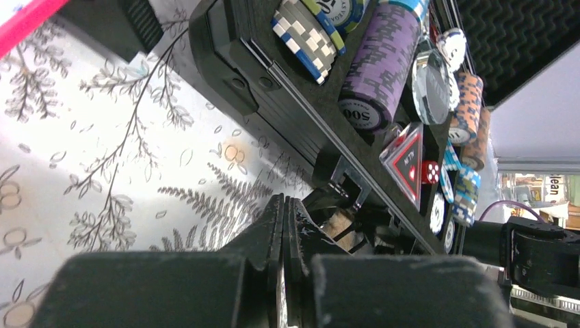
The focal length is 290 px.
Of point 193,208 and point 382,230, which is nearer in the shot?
point 193,208

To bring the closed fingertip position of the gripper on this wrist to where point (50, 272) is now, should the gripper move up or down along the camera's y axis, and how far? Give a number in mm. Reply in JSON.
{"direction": "down", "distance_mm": 20}

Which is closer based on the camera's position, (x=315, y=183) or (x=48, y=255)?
(x=48, y=255)

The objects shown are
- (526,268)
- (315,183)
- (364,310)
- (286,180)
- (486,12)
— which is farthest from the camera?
(526,268)

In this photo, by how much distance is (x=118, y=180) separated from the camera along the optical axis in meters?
0.124

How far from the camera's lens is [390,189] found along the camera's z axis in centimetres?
18.5

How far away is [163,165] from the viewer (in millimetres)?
138

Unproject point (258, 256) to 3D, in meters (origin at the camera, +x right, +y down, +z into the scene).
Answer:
(-0.008, 0.023, 0.074)

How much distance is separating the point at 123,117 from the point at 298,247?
0.095 meters

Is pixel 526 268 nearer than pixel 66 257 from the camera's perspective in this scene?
No

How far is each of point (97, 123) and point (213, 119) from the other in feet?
0.176

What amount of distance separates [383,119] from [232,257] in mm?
145

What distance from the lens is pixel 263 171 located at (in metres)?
0.182

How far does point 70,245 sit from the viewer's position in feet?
0.367

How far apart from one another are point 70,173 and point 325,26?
0.399 feet

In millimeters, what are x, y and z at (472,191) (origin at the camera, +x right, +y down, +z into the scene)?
(193, 26, 311)

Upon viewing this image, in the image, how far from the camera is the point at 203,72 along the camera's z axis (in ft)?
0.451

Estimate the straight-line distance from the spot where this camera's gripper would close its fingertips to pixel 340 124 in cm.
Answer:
4.9

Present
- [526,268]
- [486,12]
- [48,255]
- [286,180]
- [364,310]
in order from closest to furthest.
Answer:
[364,310] < [48,255] < [286,180] < [486,12] < [526,268]

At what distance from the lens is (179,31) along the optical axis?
0.142m

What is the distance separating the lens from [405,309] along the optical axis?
0.099 ft

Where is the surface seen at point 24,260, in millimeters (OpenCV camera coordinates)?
(-94, 33, 103)

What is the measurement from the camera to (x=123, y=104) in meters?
0.124

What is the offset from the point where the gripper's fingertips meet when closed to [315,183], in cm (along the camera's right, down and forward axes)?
(1.6, -1.0, 1.3)

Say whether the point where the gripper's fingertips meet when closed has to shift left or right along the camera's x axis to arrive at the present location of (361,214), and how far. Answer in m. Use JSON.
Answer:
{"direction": "right", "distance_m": 0.051}

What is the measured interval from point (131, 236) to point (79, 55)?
0.076m
